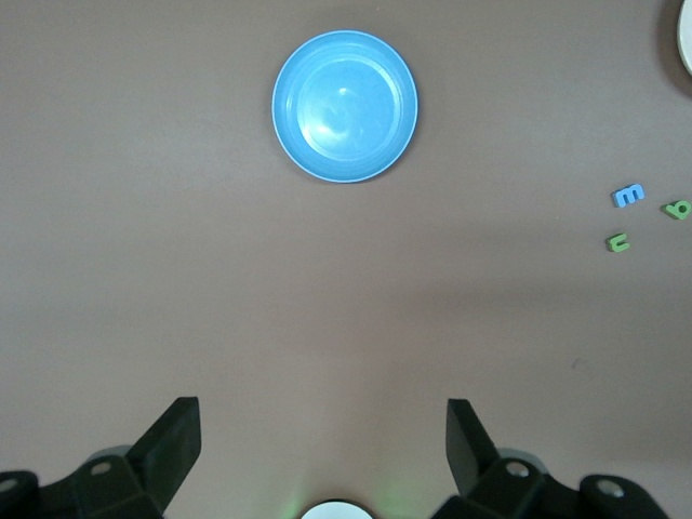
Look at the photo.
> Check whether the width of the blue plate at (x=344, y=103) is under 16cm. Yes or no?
No
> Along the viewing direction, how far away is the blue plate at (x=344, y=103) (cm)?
58.7cm.
